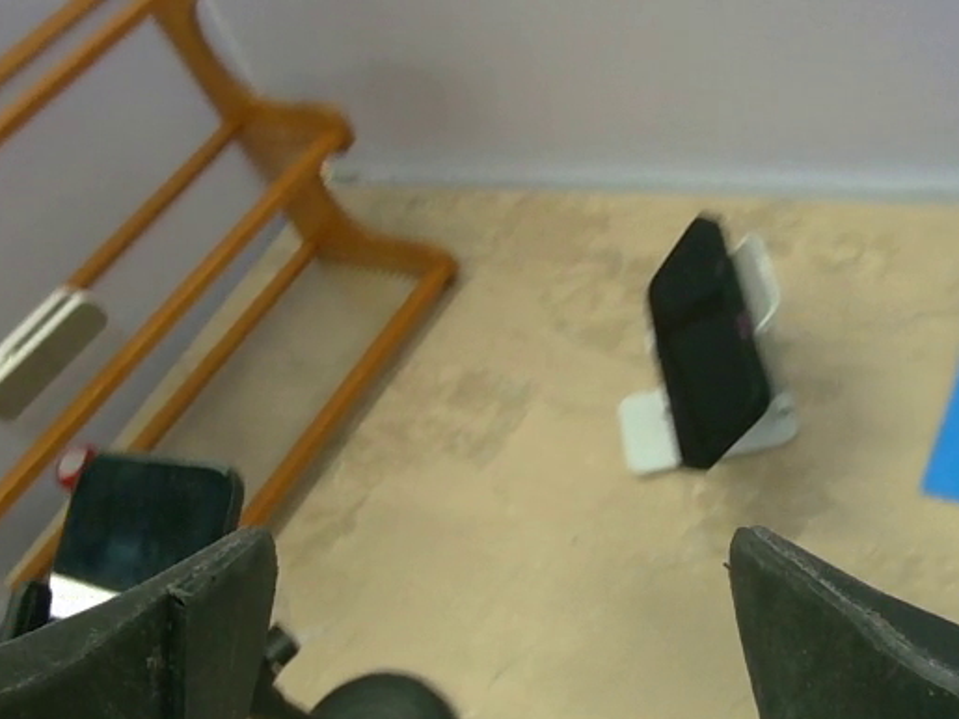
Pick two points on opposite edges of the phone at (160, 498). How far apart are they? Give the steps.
Real size ≈ 7.2 cm
Edges: (57, 550), (222, 468)
Size in pixels = √((222 − 57)² + (550 − 468)²) = 184 px
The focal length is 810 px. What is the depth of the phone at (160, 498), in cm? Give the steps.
Distance = focal length × real size / size in pixels = 810 × 7.2 / 184 = 31.7 cm
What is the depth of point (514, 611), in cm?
50.8
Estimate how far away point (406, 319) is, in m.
0.67
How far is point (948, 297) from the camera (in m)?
0.53
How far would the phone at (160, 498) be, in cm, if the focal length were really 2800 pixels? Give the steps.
Distance = focal length × real size / size in pixels = 2800 × 7.2 / 184 = 109.6 cm
